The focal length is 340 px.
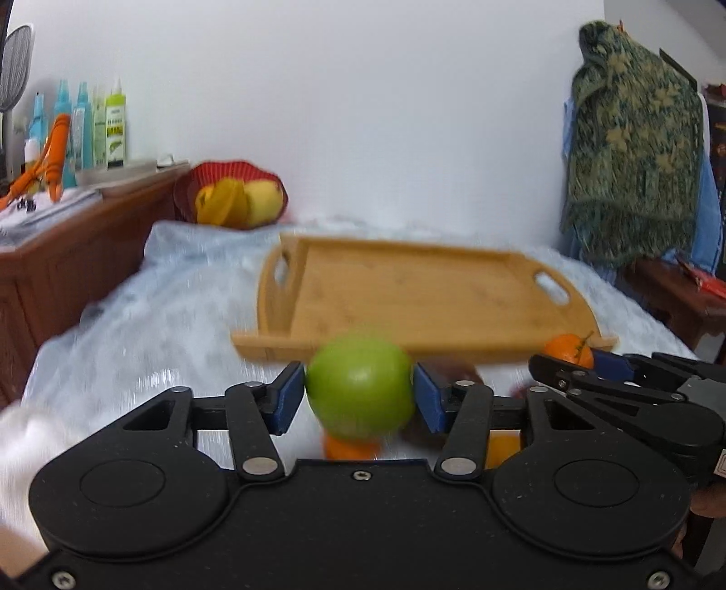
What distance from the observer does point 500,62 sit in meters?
0.628

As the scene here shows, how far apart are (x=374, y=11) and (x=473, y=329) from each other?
0.699 metres

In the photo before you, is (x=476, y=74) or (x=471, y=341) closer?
(x=471, y=341)

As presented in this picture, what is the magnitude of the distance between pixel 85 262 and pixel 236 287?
21.2 cm

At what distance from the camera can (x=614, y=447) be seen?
0.054 m

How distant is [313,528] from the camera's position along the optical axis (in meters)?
0.044

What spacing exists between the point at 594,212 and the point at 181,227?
83.7cm

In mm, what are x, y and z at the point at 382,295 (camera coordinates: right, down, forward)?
(24, 10, 375)

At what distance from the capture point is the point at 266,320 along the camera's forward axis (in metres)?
0.273

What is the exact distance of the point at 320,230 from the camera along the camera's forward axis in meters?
0.583

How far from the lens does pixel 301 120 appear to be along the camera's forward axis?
67.2cm

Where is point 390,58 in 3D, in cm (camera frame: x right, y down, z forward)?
(6.4, -50.0, 62.2)

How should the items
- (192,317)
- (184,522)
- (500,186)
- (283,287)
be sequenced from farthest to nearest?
(500,186)
(283,287)
(192,317)
(184,522)

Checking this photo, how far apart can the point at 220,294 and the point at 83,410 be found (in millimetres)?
204

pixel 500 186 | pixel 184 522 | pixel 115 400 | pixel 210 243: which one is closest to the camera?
pixel 184 522

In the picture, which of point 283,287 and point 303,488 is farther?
point 283,287

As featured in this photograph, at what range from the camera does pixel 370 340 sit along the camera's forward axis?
0.436 ft

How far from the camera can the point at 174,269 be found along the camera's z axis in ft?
1.327

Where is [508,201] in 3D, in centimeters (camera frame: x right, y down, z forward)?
(37.4, -21.4, 78.4)

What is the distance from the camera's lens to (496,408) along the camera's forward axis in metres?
0.091

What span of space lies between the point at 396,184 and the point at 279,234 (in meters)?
0.376

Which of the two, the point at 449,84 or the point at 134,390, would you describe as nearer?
the point at 134,390

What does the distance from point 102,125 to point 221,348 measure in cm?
59.0
